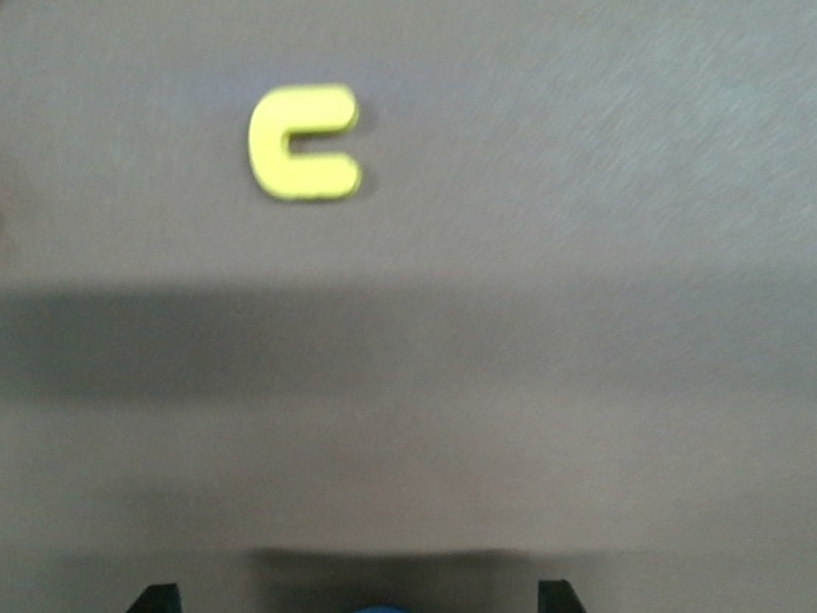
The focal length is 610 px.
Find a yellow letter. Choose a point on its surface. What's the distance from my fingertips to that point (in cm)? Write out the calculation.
Where the fingertips would meet: at (361, 591), depth ≈ 16.4 cm
Yellow letter: at (305, 109), depth ≈ 13.6 cm
Ahead = object depth - fingertip depth = 13.6 - 16.4 = -2.8 cm
Right of the fingertips ≈ -1.1 cm
Down from the fingertips ≈ -11.8 cm
Total distance = sqrt(ahead^2 + right^2 + down^2) = sqrt((-2.8)^2 + (-1.1)^2 + (-11.8)^2) = 12.2 cm
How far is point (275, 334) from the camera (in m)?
0.155
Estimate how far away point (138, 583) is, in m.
0.174
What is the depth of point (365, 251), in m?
0.150
